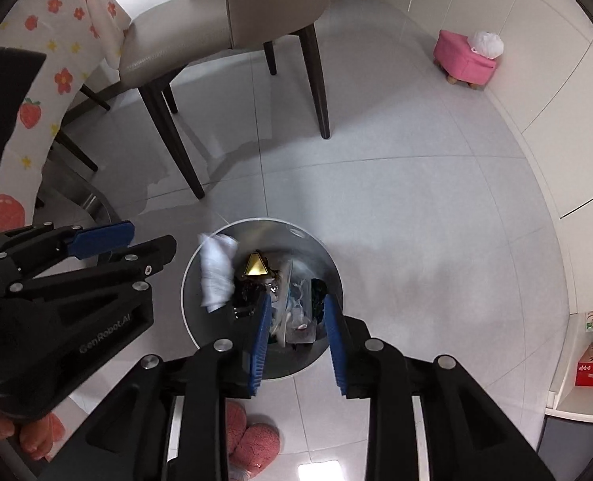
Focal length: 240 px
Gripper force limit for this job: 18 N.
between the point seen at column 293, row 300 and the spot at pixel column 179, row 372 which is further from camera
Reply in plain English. The point seen at column 293, row 300 is further away.
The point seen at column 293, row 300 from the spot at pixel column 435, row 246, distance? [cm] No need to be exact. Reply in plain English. About 43 cm, straight-line.
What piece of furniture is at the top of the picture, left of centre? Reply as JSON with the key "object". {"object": "chair"}
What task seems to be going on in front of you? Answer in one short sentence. Trash is being put into a round bin.
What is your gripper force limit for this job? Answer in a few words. 18 N
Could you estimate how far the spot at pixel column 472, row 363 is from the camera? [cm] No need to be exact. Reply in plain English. About 50 cm from the camera.
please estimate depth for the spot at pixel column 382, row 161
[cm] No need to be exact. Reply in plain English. It's 68 cm away.
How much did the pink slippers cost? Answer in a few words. Can't tell from the photo.
